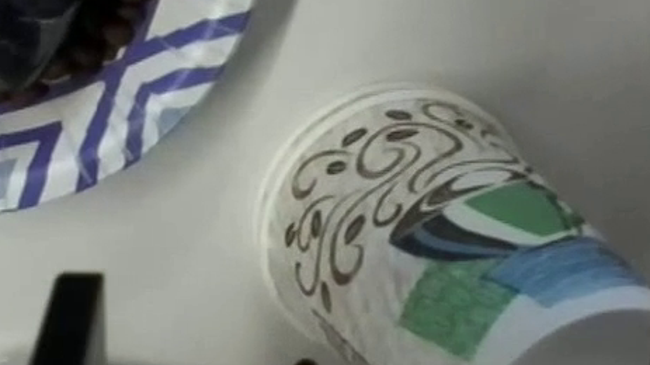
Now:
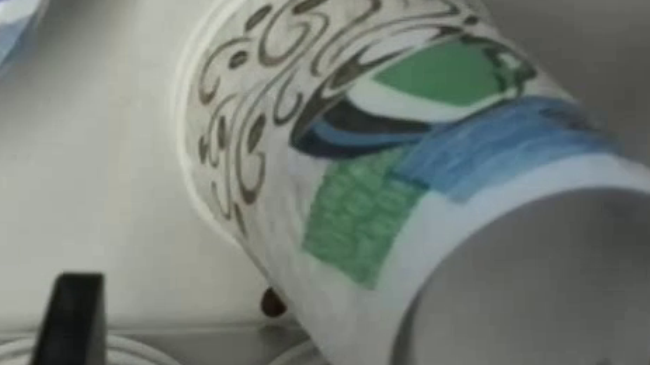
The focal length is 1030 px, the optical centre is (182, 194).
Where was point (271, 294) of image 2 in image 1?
[306, 364]
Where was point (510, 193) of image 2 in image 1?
[583, 304]
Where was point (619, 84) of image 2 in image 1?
[607, 238]
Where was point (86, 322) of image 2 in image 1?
on the gripper
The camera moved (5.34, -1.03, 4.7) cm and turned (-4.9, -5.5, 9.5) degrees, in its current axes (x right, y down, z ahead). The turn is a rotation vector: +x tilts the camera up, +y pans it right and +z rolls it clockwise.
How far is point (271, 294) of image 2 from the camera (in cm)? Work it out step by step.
Match in image 1: (306, 364)
Lens distortion: small
Corrected for the turn = (306, 364) rotated by (4.9, 5.5, -9.5) degrees = (425, 246)
Disparity in x = 425 - 271 = 154 px
Pixels from centre = 425 - 182 = 243 px
Depth = (focal length * move right - pixels from centre * move ahead) / disparity = (1030 * 5.34 - 243 * 4.7) / 154 = (5500.2 - 1142.1) / 154 = 4358.1 / 154 = 28.3 cm
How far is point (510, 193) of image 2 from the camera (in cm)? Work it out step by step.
Match in image 1: (583, 304)
Lens distortion: small
Corrected for the turn = (583, 304) rotated by (4.9, 5.5, -9.5) degrees = (706, 140)
Disparity in x = 706 - 510 = 196 px
Pixels from centre = 706 - 182 = 524 px
Depth = (focal length * move right - pixels from centre * move ahead) / disparity = (1030 * 5.34 - 524 * 4.7) / 196 = (5500.2 - 2462.8) / 196 = 3037.4 / 196 = 15.5 cm
